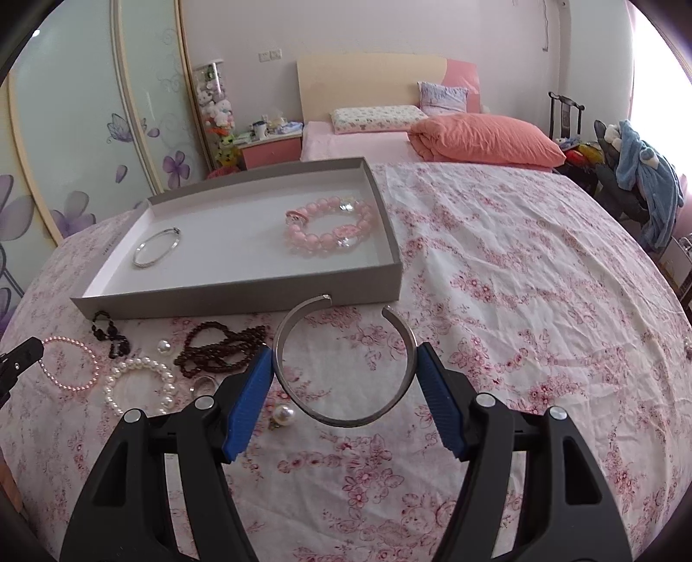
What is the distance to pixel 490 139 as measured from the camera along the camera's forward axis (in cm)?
88.3

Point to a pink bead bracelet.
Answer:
(330, 231)

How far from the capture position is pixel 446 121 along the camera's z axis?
0.981m

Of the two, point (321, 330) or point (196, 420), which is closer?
point (196, 420)

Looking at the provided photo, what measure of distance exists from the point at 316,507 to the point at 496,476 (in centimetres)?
9.6

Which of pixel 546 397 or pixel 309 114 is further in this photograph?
pixel 309 114

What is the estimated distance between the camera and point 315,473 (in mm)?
108

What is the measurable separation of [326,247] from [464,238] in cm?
12.7

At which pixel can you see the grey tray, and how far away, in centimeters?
(242, 298), 17.0 centimeters

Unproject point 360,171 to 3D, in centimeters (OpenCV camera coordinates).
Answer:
(1.9, -13.4, 31.0)

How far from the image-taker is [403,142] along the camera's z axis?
52.85 inches

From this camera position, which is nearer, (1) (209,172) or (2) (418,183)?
(2) (418,183)

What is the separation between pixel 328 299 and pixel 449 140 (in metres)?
1.042

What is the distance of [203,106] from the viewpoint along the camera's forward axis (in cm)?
148.9

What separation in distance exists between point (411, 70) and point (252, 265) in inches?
86.00

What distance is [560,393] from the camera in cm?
11.7

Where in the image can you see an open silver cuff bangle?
(343,363)

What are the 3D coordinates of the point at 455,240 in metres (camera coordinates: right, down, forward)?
(0.102, -0.038, 0.231)

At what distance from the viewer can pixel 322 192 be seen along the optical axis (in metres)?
0.303

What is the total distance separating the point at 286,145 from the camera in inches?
66.16

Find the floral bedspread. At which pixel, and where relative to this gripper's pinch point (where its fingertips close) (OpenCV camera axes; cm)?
(519, 302), offset (13.1, -2.0, 4.3)
